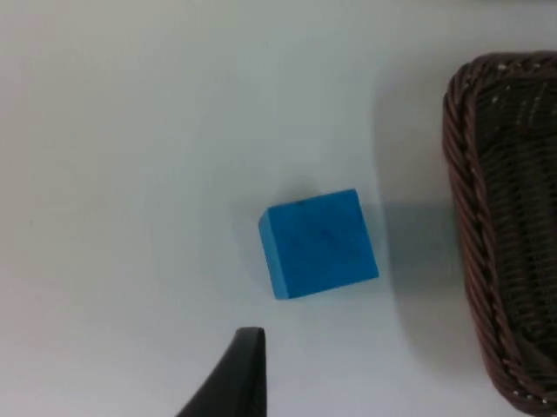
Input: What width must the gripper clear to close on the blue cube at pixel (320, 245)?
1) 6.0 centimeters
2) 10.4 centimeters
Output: 1)
